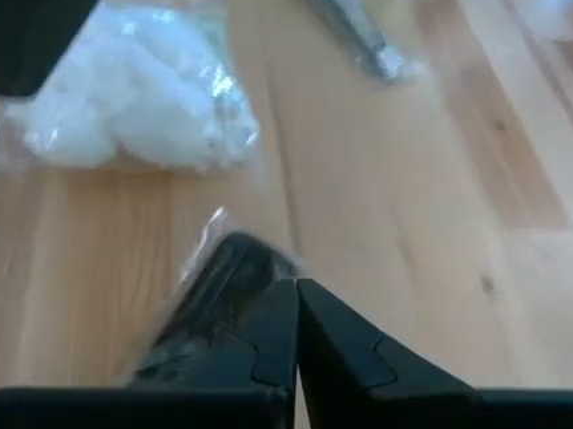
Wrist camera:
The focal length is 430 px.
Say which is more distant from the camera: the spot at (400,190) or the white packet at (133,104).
the spot at (400,190)
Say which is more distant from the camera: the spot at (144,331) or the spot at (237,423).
the spot at (144,331)
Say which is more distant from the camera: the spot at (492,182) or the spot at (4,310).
the spot at (492,182)
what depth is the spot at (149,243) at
about 145 mm
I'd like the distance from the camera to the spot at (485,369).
about 155 mm
